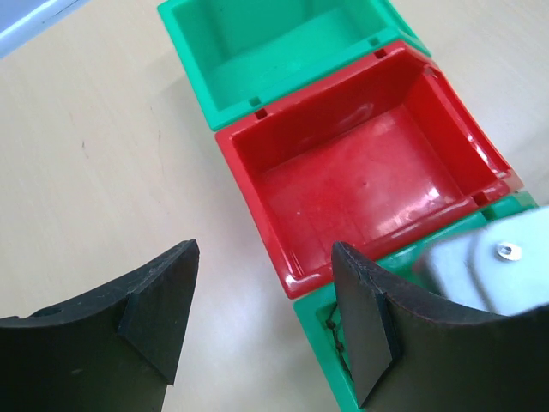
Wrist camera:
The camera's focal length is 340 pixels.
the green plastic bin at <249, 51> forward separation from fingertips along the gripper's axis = 0.24m
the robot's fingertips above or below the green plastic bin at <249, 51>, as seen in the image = Below
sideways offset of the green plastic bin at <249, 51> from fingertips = Left by 0.02m
